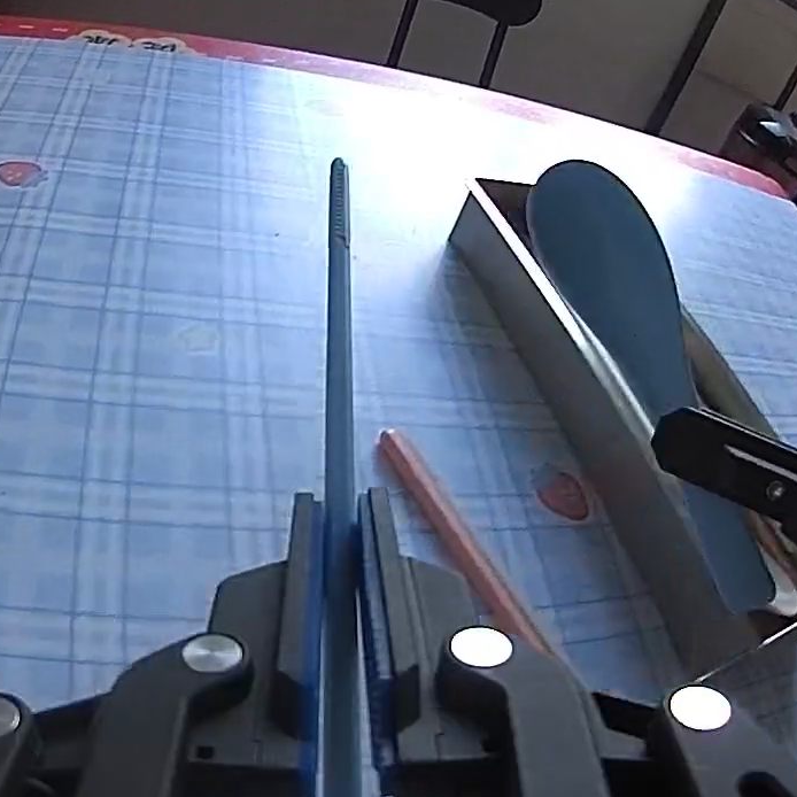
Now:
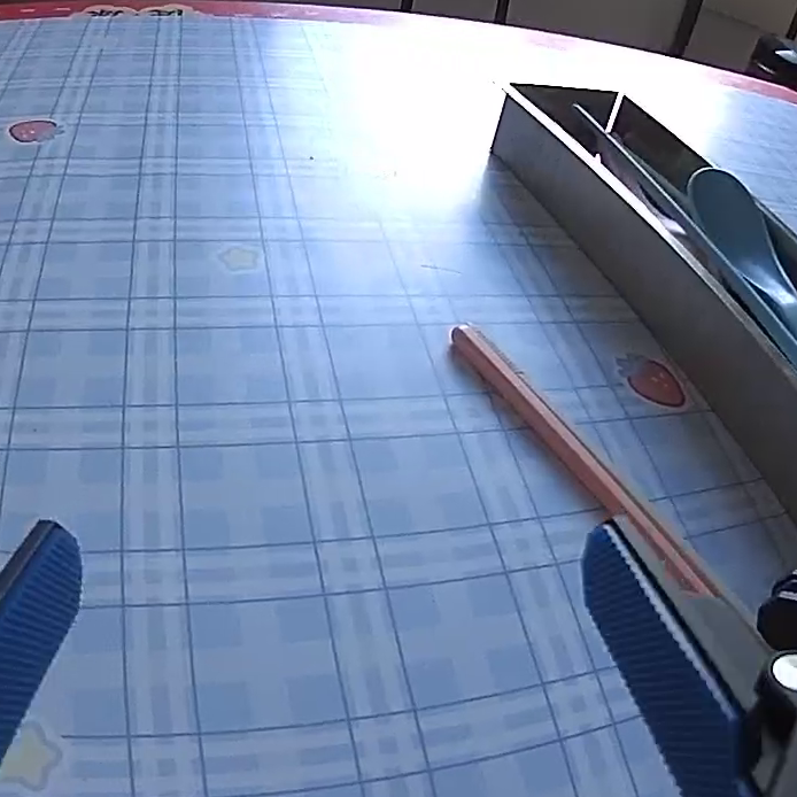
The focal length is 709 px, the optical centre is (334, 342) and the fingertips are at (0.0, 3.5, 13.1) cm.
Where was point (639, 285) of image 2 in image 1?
[563, 398]
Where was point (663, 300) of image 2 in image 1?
[581, 418]
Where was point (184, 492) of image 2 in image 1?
[129, 565]
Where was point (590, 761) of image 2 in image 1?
out of view
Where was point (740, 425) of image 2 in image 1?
[634, 543]
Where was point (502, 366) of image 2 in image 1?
[420, 471]
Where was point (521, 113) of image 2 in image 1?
[479, 211]
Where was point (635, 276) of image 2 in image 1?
[560, 389]
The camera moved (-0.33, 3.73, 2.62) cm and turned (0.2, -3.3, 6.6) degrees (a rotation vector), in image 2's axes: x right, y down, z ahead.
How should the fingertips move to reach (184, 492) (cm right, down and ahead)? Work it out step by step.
Same point in image 1: (129, 565)
Lens distortion: too large to triangulate
Depth by eye ~ 19.1 cm
Right of the camera ~ -4.2 cm
Down from the camera ~ 4.2 cm
Offset = (right, down, depth) - fingertips = (-4.2, 4.2, 19.1) - (0.0, 3.5, 13.1) = (-4.2, 0.7, 6.0) cm
Between the fingers? no
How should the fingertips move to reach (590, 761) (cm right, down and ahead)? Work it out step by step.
Same point in image 1: out of view, so can't triangulate
Depth by eye ~ 14.6 cm
Right of the camera ~ 6.4 cm
Down from the camera ~ 10.5 cm
Offset = (right, down, depth) - fingertips = (6.4, 10.5, 14.6) - (0.0, 3.5, 13.1) = (6.4, 7.0, 1.5) cm
Between the fingers? no
